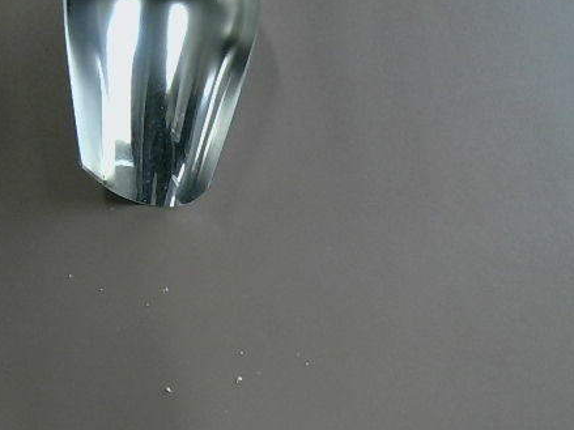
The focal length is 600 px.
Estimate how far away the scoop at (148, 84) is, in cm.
30.2
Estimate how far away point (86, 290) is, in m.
0.334
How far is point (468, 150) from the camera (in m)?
0.339
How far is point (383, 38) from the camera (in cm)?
33.9
